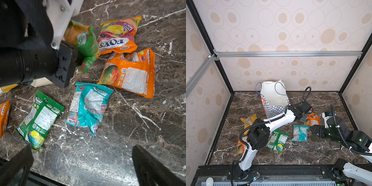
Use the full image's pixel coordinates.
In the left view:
**how far away is the marble counter near <160, 129> from the camera in this shot**
about 284 mm

**how far away is point <122, 37> from the camera in this shot**
about 316 mm

**how far away is point <178, 51> from the camera in this shot**
about 320 mm

**how far away is point <181, 158> from the camera in this shot**
about 261 mm

**how far away is point <121, 156> from the camera in this shot**
about 287 mm

